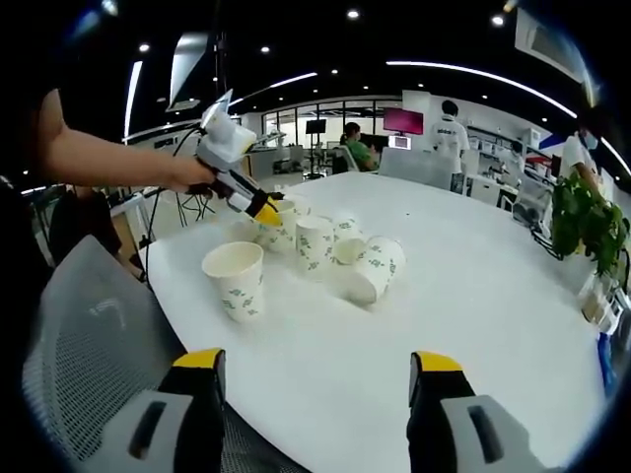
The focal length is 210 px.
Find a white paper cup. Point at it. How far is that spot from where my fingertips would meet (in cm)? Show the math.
Where the fingertips would meet: pixel (333, 339), depth ≈ 12.8 cm
White paper cup: pixel (277, 238), depth ≈ 37.4 cm
Forward = object depth - fingertip depth = 37.4 - 12.8 = 24.6 cm
Right of the fingertips ≈ -8.2 cm
Down from the fingertips ≈ -8.3 cm
Distance = √(forward² + right² + down²) = √(24.6² + (-8.2)² + (-8.3)²) = 27.2 cm
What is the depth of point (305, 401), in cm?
16.0
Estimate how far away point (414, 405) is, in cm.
6.9
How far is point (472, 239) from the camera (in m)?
0.44
